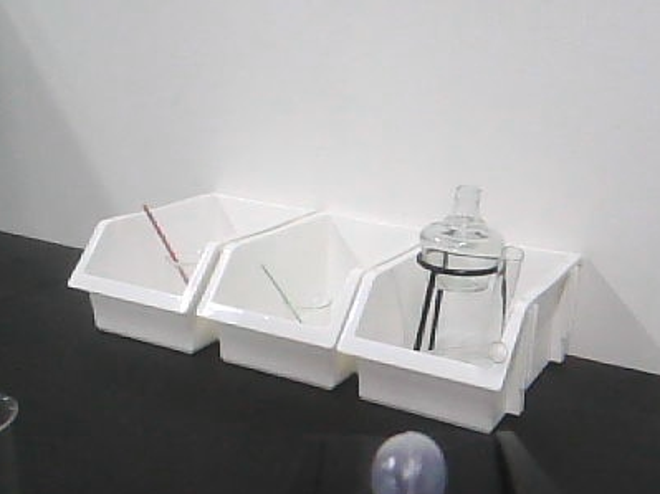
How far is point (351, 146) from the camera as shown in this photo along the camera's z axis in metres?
0.93

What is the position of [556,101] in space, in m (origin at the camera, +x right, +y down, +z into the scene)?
(0.226, -0.145, 0.803)

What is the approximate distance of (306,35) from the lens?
3.048 feet

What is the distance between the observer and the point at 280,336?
758 mm

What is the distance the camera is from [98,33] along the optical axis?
1.08 metres

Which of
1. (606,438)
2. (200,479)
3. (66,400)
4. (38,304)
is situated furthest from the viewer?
(38,304)

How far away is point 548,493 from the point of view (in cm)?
9.8

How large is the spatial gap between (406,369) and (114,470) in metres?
0.24

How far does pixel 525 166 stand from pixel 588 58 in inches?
4.83

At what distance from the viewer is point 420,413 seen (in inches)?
28.41

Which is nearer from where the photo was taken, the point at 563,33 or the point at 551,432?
the point at 551,432

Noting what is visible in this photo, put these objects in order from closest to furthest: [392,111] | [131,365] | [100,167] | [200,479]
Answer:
1. [200,479]
2. [131,365]
3. [392,111]
4. [100,167]

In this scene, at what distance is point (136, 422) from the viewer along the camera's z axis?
2.346 feet

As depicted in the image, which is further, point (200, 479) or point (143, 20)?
point (143, 20)

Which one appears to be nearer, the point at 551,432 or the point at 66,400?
the point at 551,432

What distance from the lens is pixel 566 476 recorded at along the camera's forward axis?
24.71 inches

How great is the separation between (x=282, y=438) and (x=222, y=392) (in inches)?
4.12

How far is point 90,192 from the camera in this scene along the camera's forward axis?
1.15 metres

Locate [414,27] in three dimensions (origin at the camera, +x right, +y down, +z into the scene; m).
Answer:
(0.089, -0.230, 0.862)

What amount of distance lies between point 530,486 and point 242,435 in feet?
2.02

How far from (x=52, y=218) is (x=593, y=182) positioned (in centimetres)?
76.1

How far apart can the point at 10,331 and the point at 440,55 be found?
0.54 metres

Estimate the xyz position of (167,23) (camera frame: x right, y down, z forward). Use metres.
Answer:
(-0.192, -0.268, 1.021)
